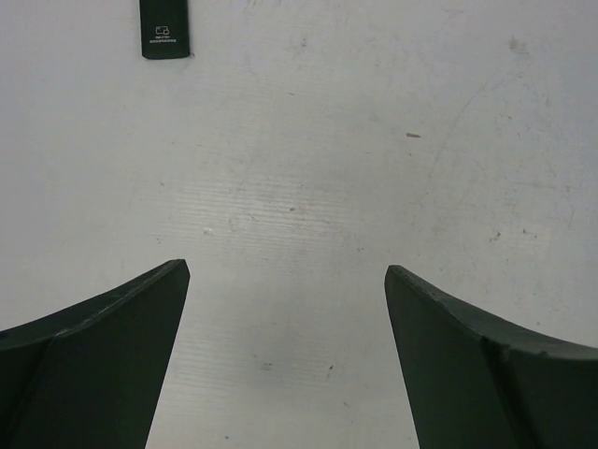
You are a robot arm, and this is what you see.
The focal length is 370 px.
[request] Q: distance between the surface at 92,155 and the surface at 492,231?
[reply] 0.346 m
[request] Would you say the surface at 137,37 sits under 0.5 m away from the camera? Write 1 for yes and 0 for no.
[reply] 1
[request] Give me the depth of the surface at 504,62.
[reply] 0.326 m
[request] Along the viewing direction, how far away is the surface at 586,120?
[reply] 0.325 m
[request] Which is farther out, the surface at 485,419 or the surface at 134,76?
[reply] the surface at 134,76
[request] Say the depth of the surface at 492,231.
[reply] 0.315 m
